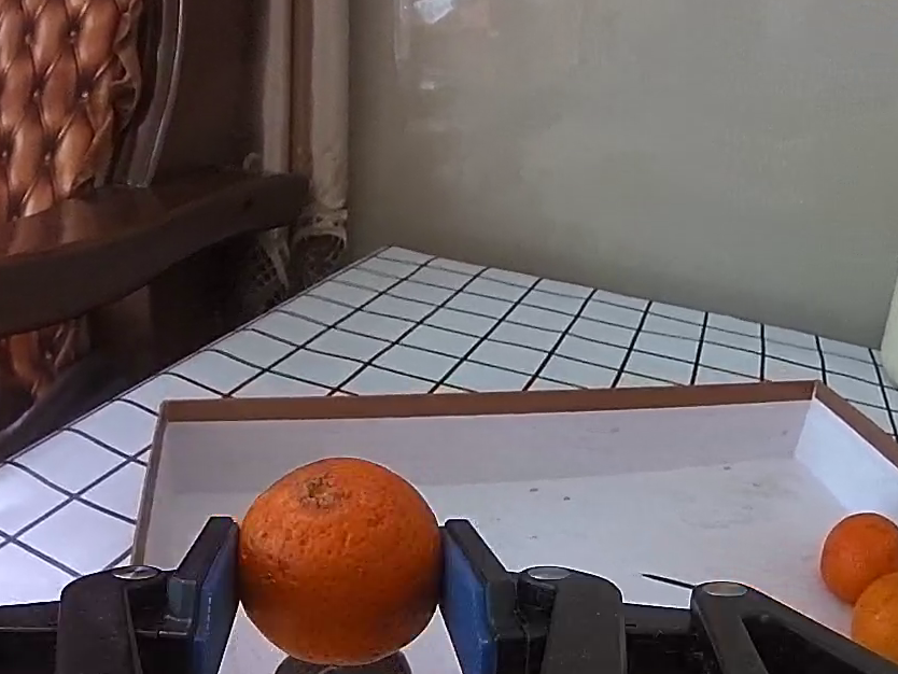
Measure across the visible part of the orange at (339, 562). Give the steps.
Real size ≈ 3.6 cm
Edge pixels: (339, 458), (339, 664)
Apparent size = 664 − 458 = 206 px
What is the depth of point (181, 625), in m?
0.100
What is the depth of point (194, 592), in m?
0.106
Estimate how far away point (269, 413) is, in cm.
33.8
